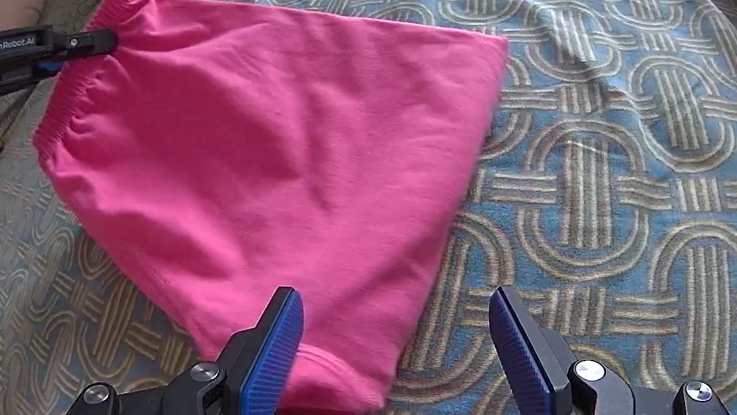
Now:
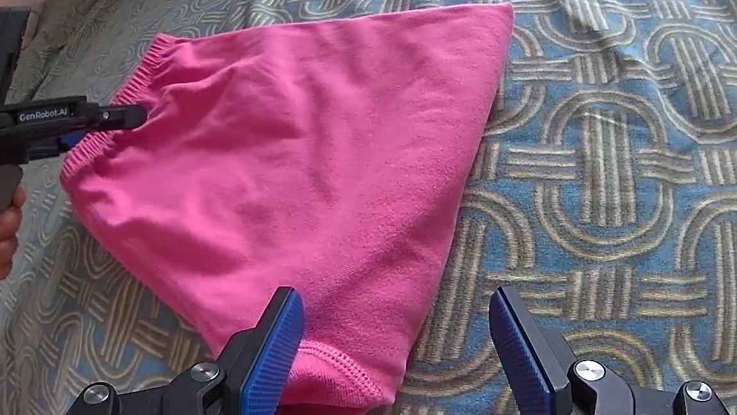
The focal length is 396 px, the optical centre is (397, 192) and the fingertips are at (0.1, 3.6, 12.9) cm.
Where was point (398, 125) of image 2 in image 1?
[398, 147]
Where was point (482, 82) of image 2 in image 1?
[480, 112]
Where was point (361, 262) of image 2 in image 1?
[361, 275]
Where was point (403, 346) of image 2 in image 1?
[394, 355]
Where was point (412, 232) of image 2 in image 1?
[410, 251]
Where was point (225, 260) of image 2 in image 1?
[221, 265]
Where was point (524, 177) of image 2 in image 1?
[507, 200]
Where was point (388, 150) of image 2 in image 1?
[388, 170]
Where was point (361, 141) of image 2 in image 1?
[360, 158]
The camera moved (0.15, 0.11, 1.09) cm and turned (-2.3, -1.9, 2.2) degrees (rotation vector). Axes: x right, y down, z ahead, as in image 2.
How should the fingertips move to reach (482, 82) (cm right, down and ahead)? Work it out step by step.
In image 1: (480, 112)
Lens distortion: small
Corrected for the turn = (480, 112) rotated by (2.3, 1.9, -2.2) degrees = (491, 91)
Shift in x = 491 − 482 = 9 px, too small to triangulate
Depth by eye ≈ 16.9 cm
Right of the camera ≈ 3.8 cm
Down from the camera ≈ -4.9 cm
From the fingertips = (right, down, depth) − fingertips = (3.8, -4.9, 16.9) − (0.1, 3.6, 12.9) = (3.7, -8.5, 4.0) cm
If I closed now, would that point be between the fingertips? no
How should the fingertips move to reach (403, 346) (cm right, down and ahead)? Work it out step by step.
In image 1: (394, 355)
Lens distortion: too large to triangulate
Depth by eye ≈ 12.7 cm
Right of the camera ≈ 0.2 cm
Down from the camera ≈ 5.2 cm
From the fingertips = (right, down, depth) − fingertips = (0.2, 5.2, 12.7) − (0.1, 3.6, 12.9) = (0.1, 1.6, -0.2) cm
If I closed now, would that point be between the fingertips? maybe
